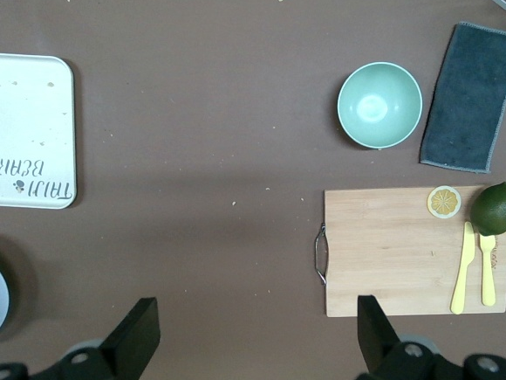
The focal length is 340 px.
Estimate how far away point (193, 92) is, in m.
0.58
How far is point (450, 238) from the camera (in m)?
0.59
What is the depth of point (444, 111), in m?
0.57
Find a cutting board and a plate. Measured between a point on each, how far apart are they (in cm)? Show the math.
Cutting board: at (393, 252), depth ≈ 59.6 cm
Plate: at (37, 140), depth ≈ 59.2 cm
Gap in the image plane ≈ 66.0 cm
Depth gap = 59.6 − 59.2 = 0.4 cm
Distance = √(gap in the image plane² + depth gap²) = √(66.0² + 0.4²) = 66.0 cm
